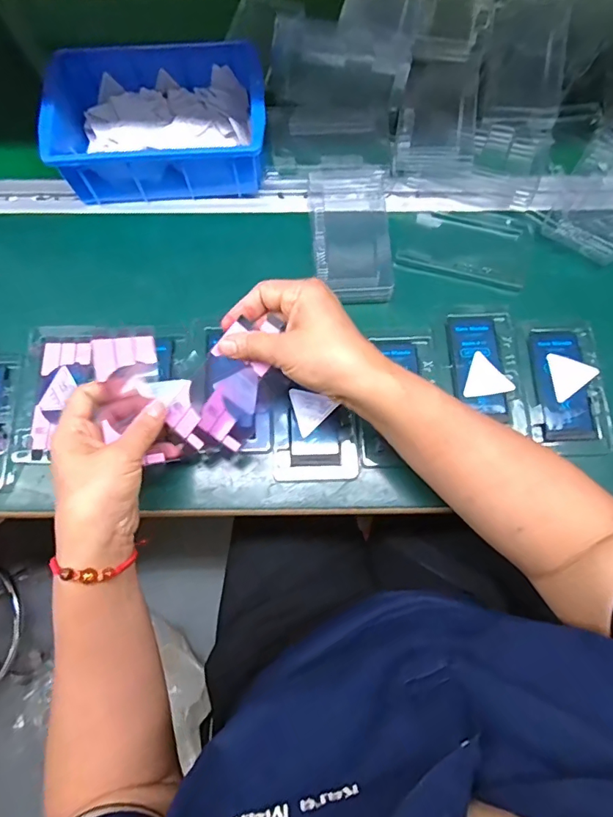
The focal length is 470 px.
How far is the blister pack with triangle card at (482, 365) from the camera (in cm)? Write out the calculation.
Edge pixels: (501, 313), (523, 434)
Real size: about 11.3 cm
Size in the image = sqrt((523 - 501)^2 + (434 - 313)^2) = 123 px
Distance from the camera = focal length * real size / size in the image = 470 * 11.3 / 123 = 43.2 cm
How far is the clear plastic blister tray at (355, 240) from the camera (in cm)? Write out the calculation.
Edge pixels: (344, 157), (358, 303)
Real size: about 14.2 cm
Size in the image = sqrt((358 - 344)^2 + (303 - 157)^2) = 147 px
Distance from the camera = focal length * real size / size in the image = 470 * 14.2 / 147 = 45.4 cm
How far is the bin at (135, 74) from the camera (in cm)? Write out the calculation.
Edge pixels: (37, 127), (266, 125)
Real size: about 22.8 cm
Size in the image = sqrt((266 - 37)^2 + (127 - 125)^2) = 229 px
Distance from the camera = focal length * real size / size in the image = 470 * 22.8 / 229 = 46.8 cm
